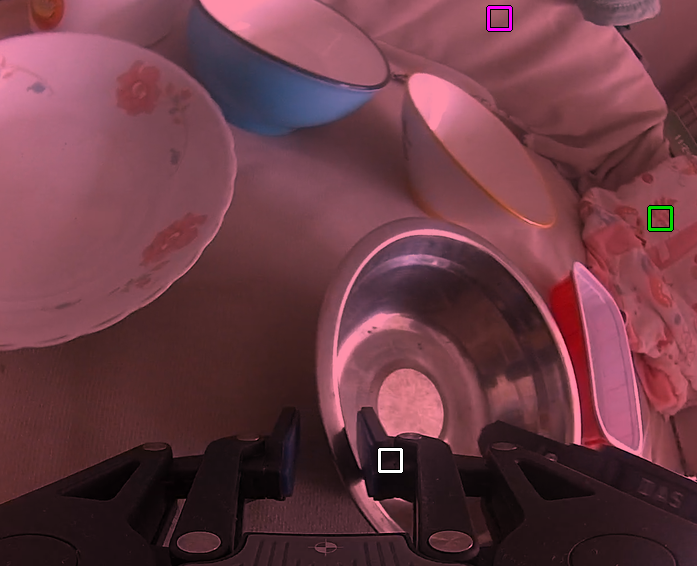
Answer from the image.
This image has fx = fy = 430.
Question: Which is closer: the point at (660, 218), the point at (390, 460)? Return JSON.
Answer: {"value": "point at (390, 460)"}

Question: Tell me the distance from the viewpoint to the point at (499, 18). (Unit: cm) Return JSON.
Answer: {"value_cm": 47.1}

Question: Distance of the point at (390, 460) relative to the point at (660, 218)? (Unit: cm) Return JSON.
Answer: {"value_cm": 68.4}

